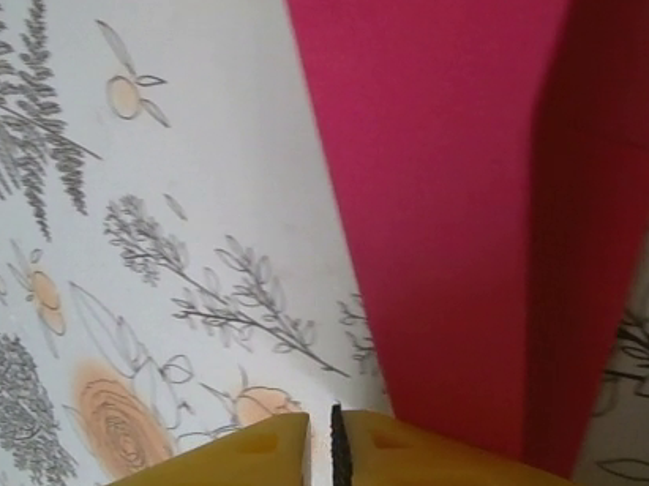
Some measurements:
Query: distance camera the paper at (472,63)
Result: 6.8cm.
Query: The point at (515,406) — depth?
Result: 7.9cm.
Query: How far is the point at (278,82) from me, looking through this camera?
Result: 8.7cm.
